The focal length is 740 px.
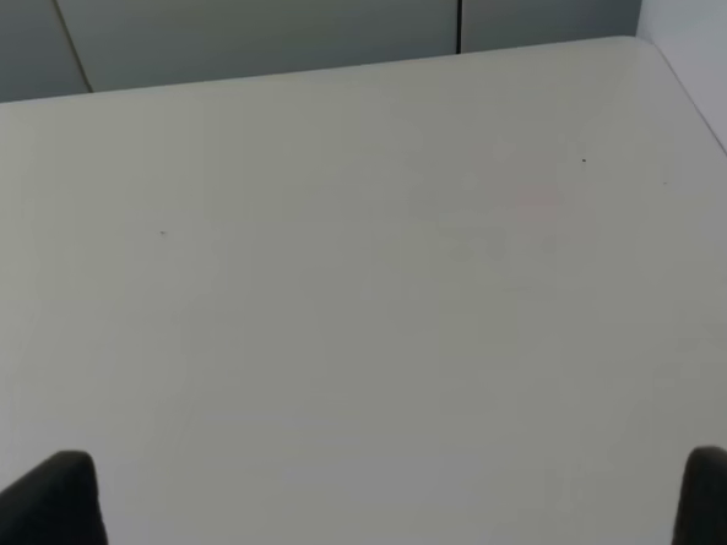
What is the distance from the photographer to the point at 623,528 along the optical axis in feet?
1.22

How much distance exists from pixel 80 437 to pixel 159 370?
57mm

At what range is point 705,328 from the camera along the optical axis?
1.479 feet

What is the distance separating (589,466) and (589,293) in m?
0.12

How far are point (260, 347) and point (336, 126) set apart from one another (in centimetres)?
22.4

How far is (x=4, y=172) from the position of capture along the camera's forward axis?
1.895 ft

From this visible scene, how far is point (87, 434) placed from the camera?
0.42 metres

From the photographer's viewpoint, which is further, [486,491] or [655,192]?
[655,192]

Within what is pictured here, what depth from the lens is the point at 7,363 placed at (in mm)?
456

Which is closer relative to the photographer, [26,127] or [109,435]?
[109,435]

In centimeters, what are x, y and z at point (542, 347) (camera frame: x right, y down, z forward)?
(10.7, 4.5, 44.6)

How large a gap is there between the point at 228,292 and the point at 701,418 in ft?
0.95

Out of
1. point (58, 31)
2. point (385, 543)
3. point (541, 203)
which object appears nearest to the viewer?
point (385, 543)

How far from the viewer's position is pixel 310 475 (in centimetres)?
39.6

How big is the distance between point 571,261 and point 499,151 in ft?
0.40

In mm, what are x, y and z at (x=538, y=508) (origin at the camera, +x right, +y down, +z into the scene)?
(89, 120, 380)

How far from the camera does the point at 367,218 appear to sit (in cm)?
52.8

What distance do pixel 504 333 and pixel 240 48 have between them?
448mm

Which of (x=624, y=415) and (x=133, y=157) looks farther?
(x=133, y=157)

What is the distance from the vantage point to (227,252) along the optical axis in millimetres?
510

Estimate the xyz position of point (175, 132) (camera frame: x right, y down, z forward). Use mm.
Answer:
(-151, -112, 604)

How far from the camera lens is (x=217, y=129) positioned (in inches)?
23.86

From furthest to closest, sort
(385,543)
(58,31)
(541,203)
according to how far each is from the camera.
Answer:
(58,31)
(541,203)
(385,543)
